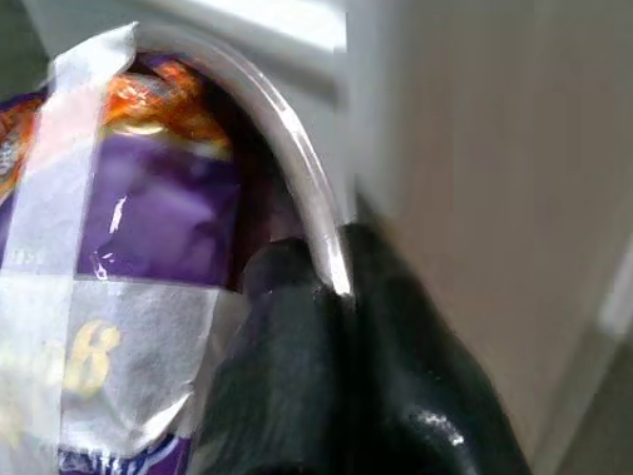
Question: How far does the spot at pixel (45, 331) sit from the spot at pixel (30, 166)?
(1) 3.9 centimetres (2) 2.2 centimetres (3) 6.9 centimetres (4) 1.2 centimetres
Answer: 1

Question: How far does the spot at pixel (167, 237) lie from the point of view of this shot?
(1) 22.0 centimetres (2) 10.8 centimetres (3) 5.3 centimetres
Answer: 2

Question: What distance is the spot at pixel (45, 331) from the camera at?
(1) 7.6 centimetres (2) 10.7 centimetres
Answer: 2

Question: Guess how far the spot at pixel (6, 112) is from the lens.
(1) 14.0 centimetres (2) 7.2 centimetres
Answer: 1

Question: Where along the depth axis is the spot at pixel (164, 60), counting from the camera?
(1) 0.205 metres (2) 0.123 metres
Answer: 2

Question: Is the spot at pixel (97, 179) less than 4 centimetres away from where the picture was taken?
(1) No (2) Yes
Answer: 1

